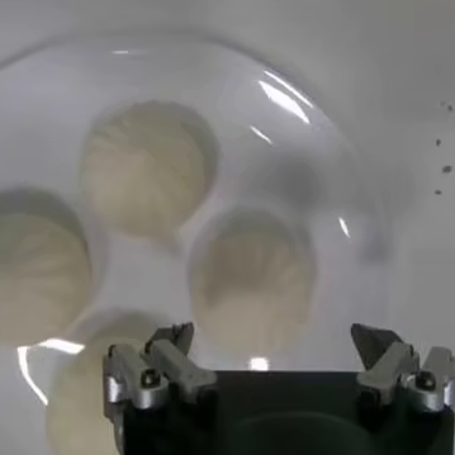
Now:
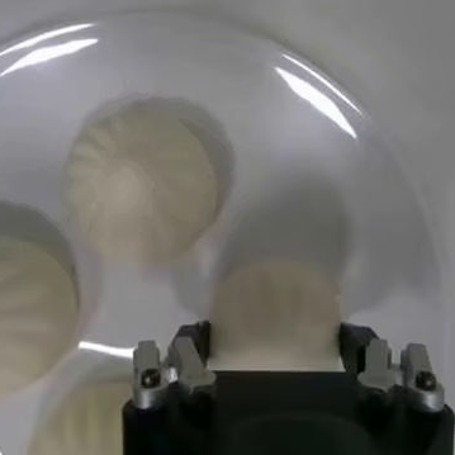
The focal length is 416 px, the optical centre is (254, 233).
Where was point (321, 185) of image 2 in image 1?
[291, 173]
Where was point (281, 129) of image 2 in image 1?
[259, 127]
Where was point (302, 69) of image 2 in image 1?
[275, 78]
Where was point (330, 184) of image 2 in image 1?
[298, 172]
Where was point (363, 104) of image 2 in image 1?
[323, 108]
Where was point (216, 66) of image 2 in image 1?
[204, 75]
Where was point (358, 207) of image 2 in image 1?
[321, 190]
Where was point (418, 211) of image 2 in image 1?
[370, 194]
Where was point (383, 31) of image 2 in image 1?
[339, 48]
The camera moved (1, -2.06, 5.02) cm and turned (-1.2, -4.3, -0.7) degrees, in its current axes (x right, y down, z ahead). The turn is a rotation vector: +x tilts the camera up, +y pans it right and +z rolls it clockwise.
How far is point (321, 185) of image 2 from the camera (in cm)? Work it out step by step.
Same point in image 1: (291, 173)
Lens distortion: small
Corrected for the turn = (291, 173) rotated by (1.2, 4.3, 0.7) degrees = (324, 164)
Disparity in y = 164 − 185 = -21 px
Pixels from centre = 164 − 233 = -69 px
Depth = (focal length × move down − pixels from centre × move ahead) ÷ disparity = (416 × (-2.06) − (-69) × 5.02) ÷ (-21) = (-856.96 − (-346.38)) ÷ (-21) = -510.58 ÷ (-21) = 24.3 cm
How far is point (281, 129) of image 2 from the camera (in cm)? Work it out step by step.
Same point in image 1: (259, 127)
Lens distortion: small
Corrected for the turn = (259, 127) rotated by (1.2, 4.3, 0.7) degrees = (292, 117)
Disparity in y = 117 − 129 = -12 px
Pixels from centre = 117 − 233 = -116 px
Depth = (focal length × move down − pixels from centre × move ahead) ÷ disparity = (416 × (-2.06) − (-116) × 5.02) ÷ (-12) = (-856.96 − (-582.32)) ÷ (-12) = -274.64 ÷ (-12) = 22.9 cm
